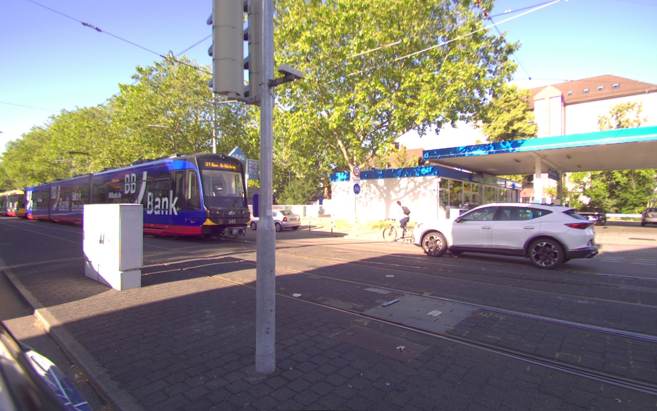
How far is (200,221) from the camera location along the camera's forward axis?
1213cm

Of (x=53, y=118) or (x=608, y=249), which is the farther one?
(x=53, y=118)

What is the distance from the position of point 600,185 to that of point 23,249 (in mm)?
48359

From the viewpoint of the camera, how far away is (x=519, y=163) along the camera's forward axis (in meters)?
26.5

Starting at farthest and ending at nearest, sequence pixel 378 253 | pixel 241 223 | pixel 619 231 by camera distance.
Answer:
1. pixel 241 223
2. pixel 378 253
3. pixel 619 231

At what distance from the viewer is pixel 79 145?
129 ft

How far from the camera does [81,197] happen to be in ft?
71.0

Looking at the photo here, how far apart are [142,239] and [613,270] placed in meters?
9.68

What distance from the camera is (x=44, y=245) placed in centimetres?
1271

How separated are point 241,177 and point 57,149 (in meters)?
51.1

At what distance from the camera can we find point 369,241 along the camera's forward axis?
50.8ft

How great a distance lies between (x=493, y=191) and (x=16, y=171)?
74.0 m

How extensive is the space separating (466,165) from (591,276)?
2189 cm

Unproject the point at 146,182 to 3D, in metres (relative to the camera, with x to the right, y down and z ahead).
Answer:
(-7.68, -0.94, 14.83)

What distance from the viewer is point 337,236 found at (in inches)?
742

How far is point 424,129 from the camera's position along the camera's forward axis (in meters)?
21.6

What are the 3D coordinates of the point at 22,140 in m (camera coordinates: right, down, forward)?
(-58.91, -12.12, 66.73)

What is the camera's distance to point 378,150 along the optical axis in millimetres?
21396

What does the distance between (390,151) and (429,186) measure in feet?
19.1

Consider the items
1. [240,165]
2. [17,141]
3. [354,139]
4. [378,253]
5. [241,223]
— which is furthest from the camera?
[17,141]

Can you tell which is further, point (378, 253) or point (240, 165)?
point (240, 165)

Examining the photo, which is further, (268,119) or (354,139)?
(354,139)

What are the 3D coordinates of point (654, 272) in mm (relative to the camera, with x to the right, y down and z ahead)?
(7117, 1422, 7348)
